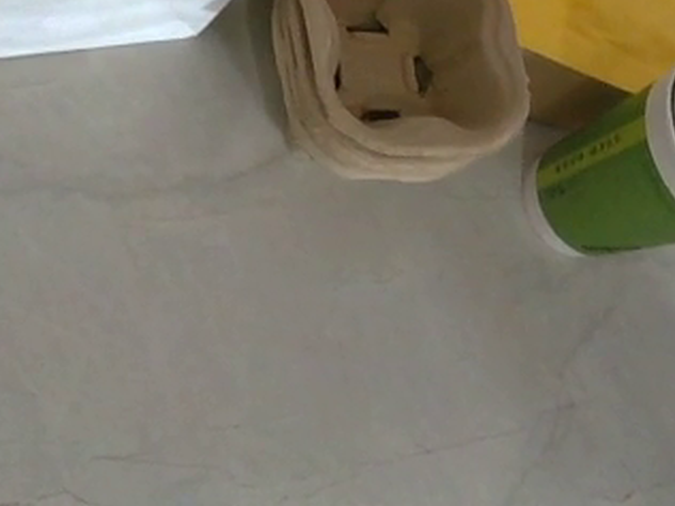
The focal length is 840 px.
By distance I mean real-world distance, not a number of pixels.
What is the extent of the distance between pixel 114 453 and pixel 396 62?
216 mm

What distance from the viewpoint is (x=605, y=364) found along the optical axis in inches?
18.72

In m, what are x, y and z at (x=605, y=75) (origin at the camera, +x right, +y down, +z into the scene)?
(0.152, -0.101, 0.480)

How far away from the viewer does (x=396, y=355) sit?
1.333 feet

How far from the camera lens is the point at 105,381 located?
1.092ft

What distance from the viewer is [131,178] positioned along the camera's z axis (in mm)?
356

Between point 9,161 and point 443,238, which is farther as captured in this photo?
point 443,238

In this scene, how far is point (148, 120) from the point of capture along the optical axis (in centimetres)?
36.6

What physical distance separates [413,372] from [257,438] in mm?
87

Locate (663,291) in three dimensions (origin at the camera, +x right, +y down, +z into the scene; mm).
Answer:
(190, 21, 513)

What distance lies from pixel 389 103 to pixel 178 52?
10.2cm

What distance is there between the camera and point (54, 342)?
32.5cm

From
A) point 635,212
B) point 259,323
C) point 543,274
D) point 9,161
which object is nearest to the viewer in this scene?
point 9,161

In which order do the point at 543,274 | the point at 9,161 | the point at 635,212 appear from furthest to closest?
the point at 543,274
the point at 635,212
the point at 9,161

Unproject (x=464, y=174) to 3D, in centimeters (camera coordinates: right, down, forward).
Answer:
(6.7, -4.3, 45.5)

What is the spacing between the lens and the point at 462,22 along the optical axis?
0.384 metres

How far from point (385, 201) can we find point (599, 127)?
11.0cm

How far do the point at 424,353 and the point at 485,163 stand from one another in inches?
4.57

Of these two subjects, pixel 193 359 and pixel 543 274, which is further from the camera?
pixel 543 274

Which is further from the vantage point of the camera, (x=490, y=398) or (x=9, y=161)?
(x=490, y=398)

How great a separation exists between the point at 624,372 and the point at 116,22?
0.329m

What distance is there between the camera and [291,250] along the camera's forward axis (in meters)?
0.389

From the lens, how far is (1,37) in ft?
1.041
